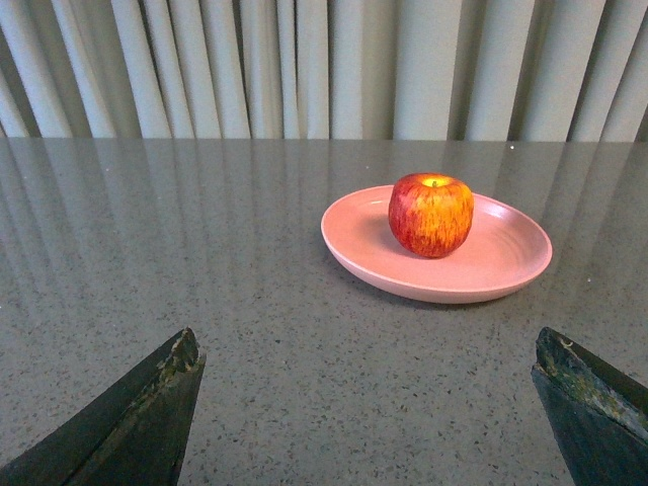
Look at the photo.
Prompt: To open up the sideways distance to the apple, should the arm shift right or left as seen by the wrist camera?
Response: Left

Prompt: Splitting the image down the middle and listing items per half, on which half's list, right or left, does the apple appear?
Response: Right

